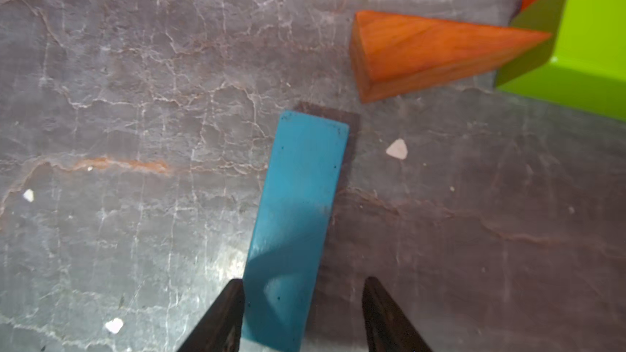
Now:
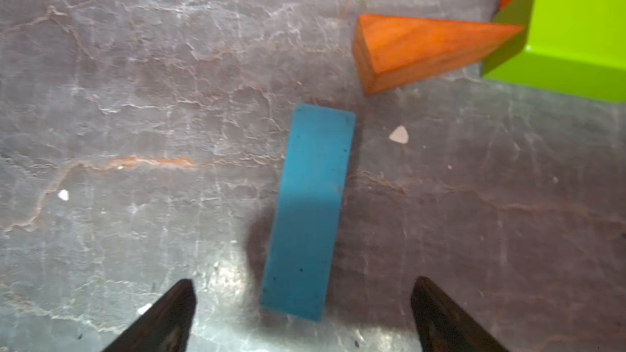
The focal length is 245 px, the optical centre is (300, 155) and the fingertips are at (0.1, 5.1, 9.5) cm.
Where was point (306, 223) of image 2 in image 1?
[288, 245]
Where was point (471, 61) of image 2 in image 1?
[484, 69]
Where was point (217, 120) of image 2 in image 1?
[196, 122]
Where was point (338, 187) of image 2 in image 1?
[325, 206]
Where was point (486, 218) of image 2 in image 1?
[490, 248]
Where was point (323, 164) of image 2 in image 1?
[309, 179]
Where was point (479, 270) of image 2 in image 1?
[478, 306]
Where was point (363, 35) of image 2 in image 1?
[360, 35]
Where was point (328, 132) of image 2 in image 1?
[317, 144]
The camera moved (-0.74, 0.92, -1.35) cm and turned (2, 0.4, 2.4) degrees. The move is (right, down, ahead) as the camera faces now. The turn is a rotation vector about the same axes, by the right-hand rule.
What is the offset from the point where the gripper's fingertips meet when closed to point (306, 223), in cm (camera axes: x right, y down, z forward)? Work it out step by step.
In image 1: (288, 245)
Lens distortion: small
Without the rotation = (288, 245) rotated by (-2, -0.4, -2.4) degrees = (290, 255)
Parallax in y = 255 - 223 = 32 px
Pixels from centre = 255 - 155 = 100 px
Depth = (focal length * move down - pixels from centre * move ahead) / parallax = (245 * 0.92 - 100 * (-1.35)) / 32 = (225.4 - (-135)) / 32 = 360.4 / 32 = 11.3 cm
Right of the camera: about 0.3 cm
Down from the camera: about 2.9 cm
Offset = (right, down, depth) - fingertips = (0.3, 2.9, 11.3) - (0.1, 5.1, 9.5) = (0.2, -2.2, 1.8) cm
Is that point where the fingertips would close? no
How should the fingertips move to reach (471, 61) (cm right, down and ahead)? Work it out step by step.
In image 1: (484, 69)
Lens distortion: small
Without the rotation = (484, 69) rotated by (-2, -0.4, -2.4) degrees = (476, 71)
Parallax in y = 71 - 61 = 10 px
Pixels from centre = 71 - 155 = -84 px
Depth = (focal length * move down - pixels from centre * move ahead) / parallax = (245 * 0.92 - (-84) * (-1.35)) / 10 = (225.4 - 113.4) / 10 = 112 / 10 = 11.2 cm
Right of the camera: about 7.8 cm
Down from the camera: about -4.0 cm
Offset = (right, down, depth) - fingertips = (7.8, -4.0, 11.2) - (0.1, 5.1, 9.5) = (7.7, -9.1, 1.7) cm
Is that point where the fingertips would close? no
